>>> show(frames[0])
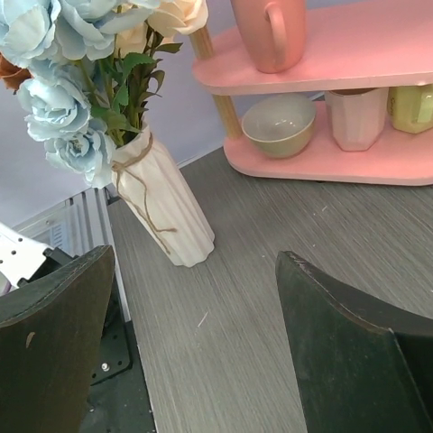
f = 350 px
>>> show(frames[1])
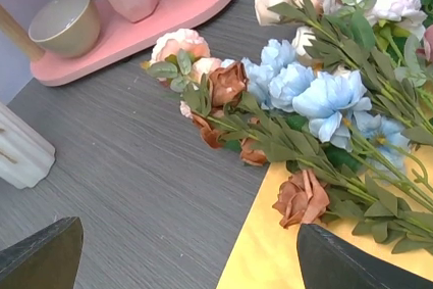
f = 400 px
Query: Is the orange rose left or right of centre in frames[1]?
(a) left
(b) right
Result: (b) right
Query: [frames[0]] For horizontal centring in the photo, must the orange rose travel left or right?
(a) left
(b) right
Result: (b) right
